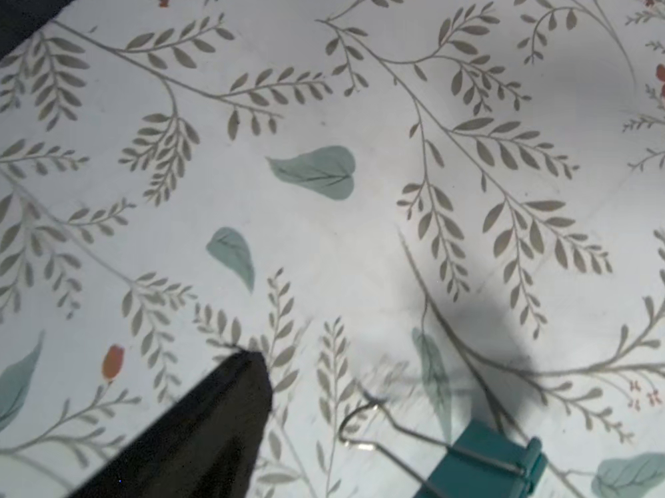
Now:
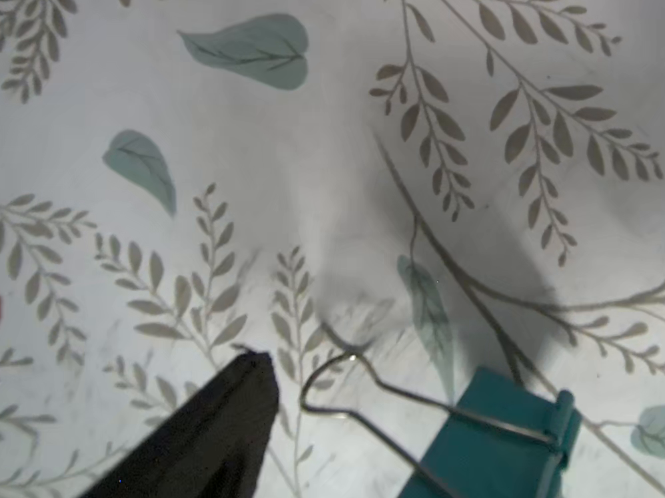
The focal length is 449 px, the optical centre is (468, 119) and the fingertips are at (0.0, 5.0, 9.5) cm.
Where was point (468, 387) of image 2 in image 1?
[462, 433]
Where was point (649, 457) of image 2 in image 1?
out of view
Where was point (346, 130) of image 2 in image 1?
[378, 231]
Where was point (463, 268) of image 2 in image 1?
[461, 339]
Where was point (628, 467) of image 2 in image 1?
out of view
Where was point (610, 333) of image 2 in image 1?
[574, 395]
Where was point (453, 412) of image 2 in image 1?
[450, 449]
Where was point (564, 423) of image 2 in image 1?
[532, 460]
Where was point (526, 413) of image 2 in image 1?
[504, 452]
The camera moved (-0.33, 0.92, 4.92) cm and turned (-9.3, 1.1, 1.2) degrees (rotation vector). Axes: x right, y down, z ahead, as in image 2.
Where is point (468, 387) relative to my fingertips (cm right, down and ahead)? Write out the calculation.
Match in image 1: (462, 433)
Lens distortion: small, but non-square pixels can throw off triangulation
Estimated depth ≈ 11.2 cm
Right of the camera ≈ 0.0 cm
Down from the camera ≈ 6.3 cm
Offset = (right, down, depth) − fingertips = (0.0, 6.3, 11.2) − (0.0, 5.0, 9.5) = (0.0, 1.3, 1.7) cm
Would closing now pinch that exact spot? no
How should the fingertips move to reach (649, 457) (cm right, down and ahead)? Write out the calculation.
Match in image 1: out of view, so can't triangulate
Estimated depth ≈ 12.3 cm
Right of the camera ≈ 5.0 cm
Down from the camera ≈ 8.7 cm
Offset = (right, down, depth) − fingertips = (5.0, 8.7, 12.3) − (0.0, 5.0, 9.5) = (5.0, 3.7, 2.8) cm
Would closing now pinch that exact spot? no
